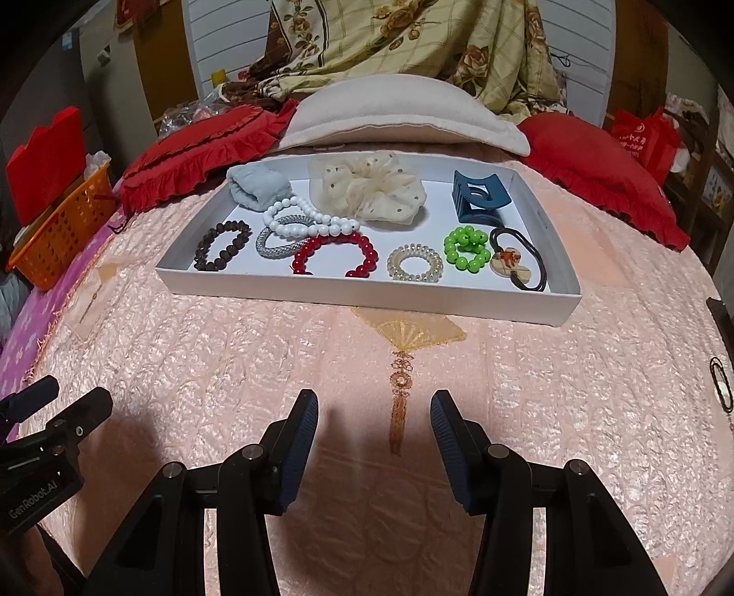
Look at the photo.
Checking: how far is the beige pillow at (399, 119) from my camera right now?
32.2 centimetres
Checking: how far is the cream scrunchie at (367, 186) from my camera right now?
23.8 centimetres
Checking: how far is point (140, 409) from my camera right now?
15.0 centimetres
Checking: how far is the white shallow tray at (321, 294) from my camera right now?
18.8 centimetres
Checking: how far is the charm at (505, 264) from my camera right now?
20.6 centimetres
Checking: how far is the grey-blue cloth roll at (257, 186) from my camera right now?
25.7 centimetres
